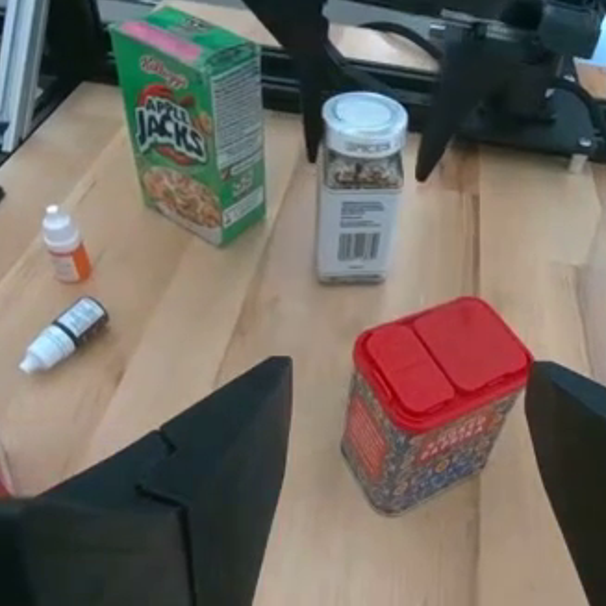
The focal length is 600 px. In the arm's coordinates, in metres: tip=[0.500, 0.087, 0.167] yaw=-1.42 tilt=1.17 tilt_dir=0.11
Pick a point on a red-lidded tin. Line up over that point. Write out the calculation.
Red-lidded tin: at (438, 403)
Going straight down, the gripper lands: below the picture
Offset right in the picture ≈ 0.024 m
Offset up in the picture ≈ 0.061 m
Picture right, in the arm's axes = (cos(yaw), sin(yaw)) = (cos(-1.42), sin(-1.42)) = (0.150, -0.989)
Picture up, in the arm's axes = (-sin(yaw), cos(yaw)) = (0.989, 0.150)
Move = offset right · picture right + offset up · picture up = 0.024 · (0.150, -0.989) + 0.061 · (0.989, 0.150) = (0.064, -0.015) m
Target = tip + move = (0.500, 0.087) + (0.064, -0.015) = (0.564, 0.072) m
Length of the move = √(0.064² + (-0.015)²) = 0.066 m
Lined up before the move (within 0.02 m)? 0.066 ≥ 0.02, so no
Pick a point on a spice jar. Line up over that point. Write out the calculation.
Spice jar: at (356, 201)
Going straight down, the gripper lands: below the picture
Offset right in the picture ≈ -0.007 m
Offset up in the picture ≈ 0.191 m
Picture right, in the arm's axes = (cos(yaw), sin(yaw)) = (cos(-1.42), sin(-1.42)) = (0.150, -0.989)
Picture up, in the arm's axes = (-sin(yaw), cos(yaw)) = (0.989, 0.150)
Move = offset right · picture right + offset up · picture up = -0.007 · (0.150, -0.989) + 0.191 · (0.989, 0.150) = (0.188, 0.036) m
Target = tip + move = (0.500, 0.087) + (0.188, 0.036) = (0.688, 0.123) m
Length of the move = √(0.188² + 0.036²) = 0.191 m
Lined up before the move (within 0.02 m)? 0.191 ≥ 0.02, so no
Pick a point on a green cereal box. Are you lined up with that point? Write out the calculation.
Green cereal box: at (193, 117)
Going straight down, the gripper lands: below the picture
Offset right in the picture ≈ -0.097 m
Offset up in the picture ≈ 0.224 m
Picture right, in the arm's axes = (cos(yaw), sin(yaw)) = (cos(-1.42), sin(-1.42)) = (0.150, -0.989)
Picture up, in the arm's axes = (-sin(yaw), cos(yaw)) = (0.989, 0.150)
Move = offset right · picture right + offset up · picture up = -0.097 · (0.150, -0.989) + 0.224 · (0.989, 0.150) = (0.207, 0.130) m
Target = tip + move = (0.500, 0.087) + (0.207, 0.130) = (0.707, 0.217) m
Length of the move = √(0.207² + 0.130²) = 0.244 m
Lined up (within 0.02 m)? 0.244 ≥ 0.02, so no
